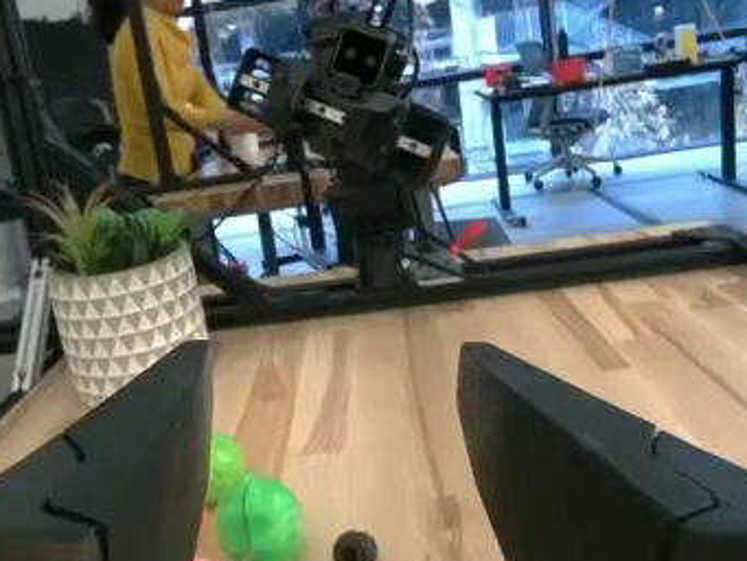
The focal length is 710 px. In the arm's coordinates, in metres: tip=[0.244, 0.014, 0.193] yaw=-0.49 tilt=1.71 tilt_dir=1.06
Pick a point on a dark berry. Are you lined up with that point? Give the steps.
Dark berry: at (353, 557)
Where the gripper would land if lowered vertically: below the image
Error right in the image: about -0.005 m
Error up in the image: about 0.228 m
Image right, in the arm's axes = (cos(yaw), sin(yaw)) = (cos(-0.49), sin(-0.49)) = (0.882, -0.471)
Image up, in the arm's axes = (-sin(yaw), cos(yaw)) = (0.471, 0.882)
Move = error right * image right + error up * image up = -0.005 * (0.882, -0.471) + 0.228 * (0.471, 0.882) = (0.103, 0.203) m
Goal = tip + move = (0.244, 0.014) + (0.103, 0.203) = (0.347, 0.217) m
Length of the move = sqrt(0.103^2 + 0.203^2) = 0.228 m
Lined up (within 0.02 m)? 0.228 >= 0.02, so no
